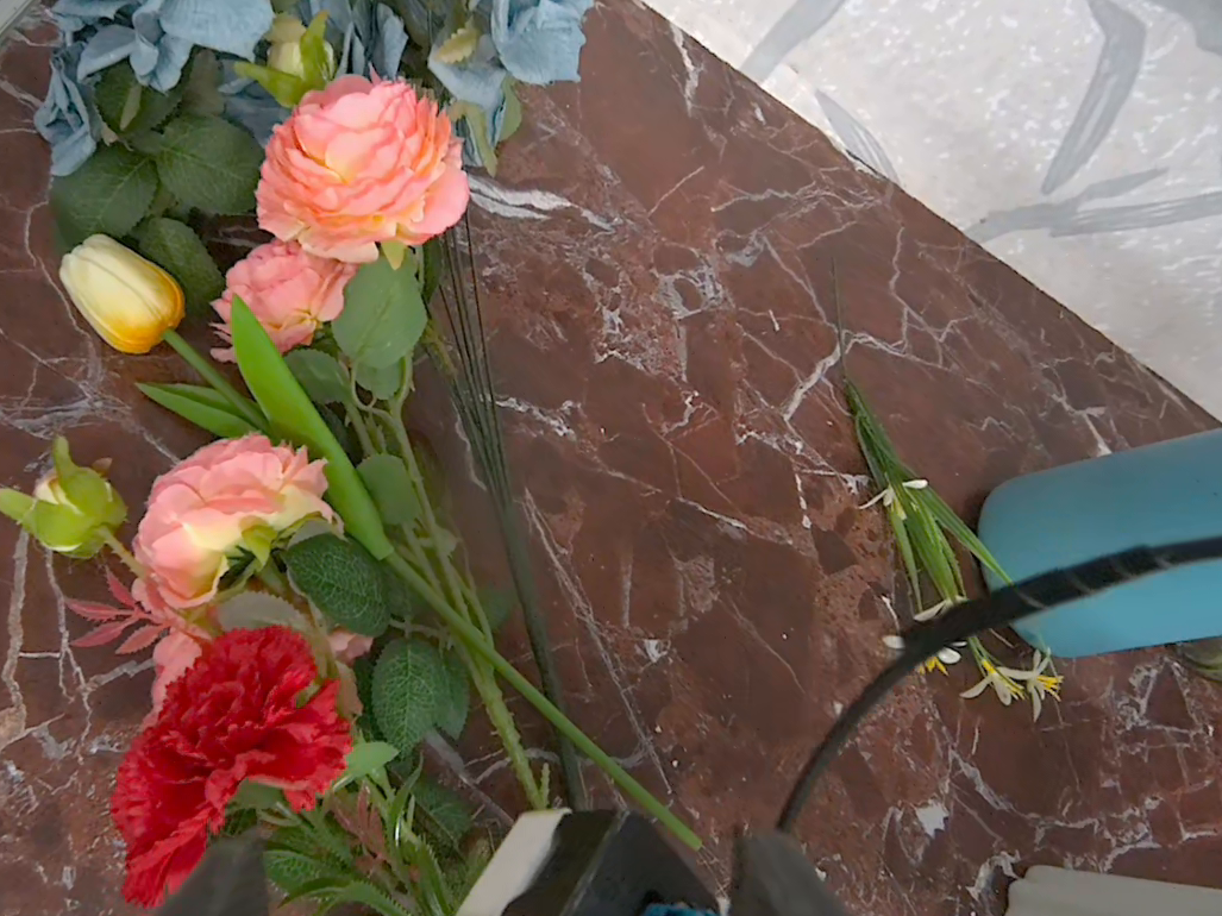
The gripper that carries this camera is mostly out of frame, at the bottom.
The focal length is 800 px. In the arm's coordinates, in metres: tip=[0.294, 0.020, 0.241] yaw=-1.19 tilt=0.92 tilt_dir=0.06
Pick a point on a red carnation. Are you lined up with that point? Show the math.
Red carnation: pixel (231, 739)
Going straight down, the gripper lands at: (294, 817)
Offset right in the picture ≈ -0.019 m
Offset up in the picture ≈ 0.020 m
Picture right, in the arm's axes = (cos(yaw), sin(yaw)) = (cos(-1.19), sin(-1.19)) = (0.372, -0.928)
Picture up, in the arm's axes = (-sin(yaw), cos(yaw)) = (0.928, 0.372)
Move = offset right × picture right + offset up × picture up = -0.019 × (0.372, -0.928) + 0.020 × (0.928, 0.372) = (0.011, 0.025) m
New position = tip + move = (0.294, 0.020) + (0.011, 0.025) = (0.305, 0.045) m
Distance to move = √(0.011² + 0.025²) = 0.027 m
Lined up (within 0.02 m)? 0.027 ≥ 0.02, so no
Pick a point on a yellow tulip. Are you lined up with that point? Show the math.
Yellow tulip: pixel (119, 293)
Going straight down, the gripper lands at: (294, 817)
Offset right in the picture ≈ -0.073 m
Offset up in the picture ≈ 0.166 m
Picture right, in the arm's axes = (cos(yaw), sin(yaw)) = (cos(-1.19), sin(-1.19)) = (0.372, -0.928)
Picture up, in the arm's axes = (-sin(yaw), cos(yaw)) = (0.928, 0.372)
Move = offset right × picture right + offset up × picture up = -0.073 × (0.372, -0.928) + 0.166 × (0.928, 0.372) = (0.127, 0.129) m
New position = tip + move = (0.294, 0.020) + (0.127, 0.129) = (0.421, 0.149) m
Distance to move = √(0.127² + 0.129²) = 0.181 m
Lined up (within 0.02 m)? 0.181 ≥ 0.02, so no
